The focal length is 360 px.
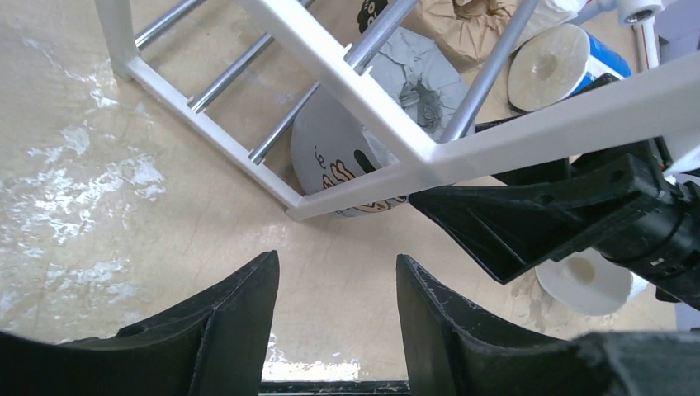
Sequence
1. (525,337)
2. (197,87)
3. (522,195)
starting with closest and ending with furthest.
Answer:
(525,337), (522,195), (197,87)

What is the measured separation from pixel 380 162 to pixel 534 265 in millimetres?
110

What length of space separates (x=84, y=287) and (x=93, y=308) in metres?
0.016

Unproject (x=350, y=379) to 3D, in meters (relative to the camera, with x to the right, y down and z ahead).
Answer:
(-0.004, 0.167, 0.330)

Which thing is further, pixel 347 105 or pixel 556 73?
pixel 556 73

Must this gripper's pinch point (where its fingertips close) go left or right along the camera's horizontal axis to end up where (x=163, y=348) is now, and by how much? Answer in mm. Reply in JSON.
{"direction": "left", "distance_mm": 24}

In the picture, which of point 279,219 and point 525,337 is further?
point 279,219

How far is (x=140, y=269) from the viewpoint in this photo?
262 millimetres

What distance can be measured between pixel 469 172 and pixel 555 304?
44.5cm

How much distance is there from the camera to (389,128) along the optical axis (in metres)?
0.145

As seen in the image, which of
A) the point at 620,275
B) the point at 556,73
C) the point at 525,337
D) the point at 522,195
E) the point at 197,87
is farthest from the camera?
the point at 556,73

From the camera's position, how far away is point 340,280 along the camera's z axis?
0.338 meters

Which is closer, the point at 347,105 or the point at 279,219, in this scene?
the point at 347,105

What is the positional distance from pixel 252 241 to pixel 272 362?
0.103m

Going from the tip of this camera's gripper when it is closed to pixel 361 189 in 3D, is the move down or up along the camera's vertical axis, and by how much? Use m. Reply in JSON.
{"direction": "up", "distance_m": 0.030}

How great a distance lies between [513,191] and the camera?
0.198 metres

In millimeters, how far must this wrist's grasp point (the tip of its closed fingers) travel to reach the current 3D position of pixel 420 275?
47

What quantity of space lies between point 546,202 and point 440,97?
0.094 meters

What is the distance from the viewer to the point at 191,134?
29.0 centimetres

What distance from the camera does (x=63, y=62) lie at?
254 millimetres

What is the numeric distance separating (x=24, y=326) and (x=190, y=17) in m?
0.259

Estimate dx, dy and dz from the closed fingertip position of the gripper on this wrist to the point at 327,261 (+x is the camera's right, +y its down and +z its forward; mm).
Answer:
(-18, 34, 186)

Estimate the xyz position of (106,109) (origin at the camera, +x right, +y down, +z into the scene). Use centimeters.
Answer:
(-18.6, -6.8, 26.3)

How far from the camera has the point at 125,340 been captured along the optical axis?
62 millimetres

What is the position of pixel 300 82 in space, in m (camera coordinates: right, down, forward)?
(-0.052, -0.113, 0.344)

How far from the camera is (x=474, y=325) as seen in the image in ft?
0.244

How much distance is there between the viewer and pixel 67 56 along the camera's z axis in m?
0.256
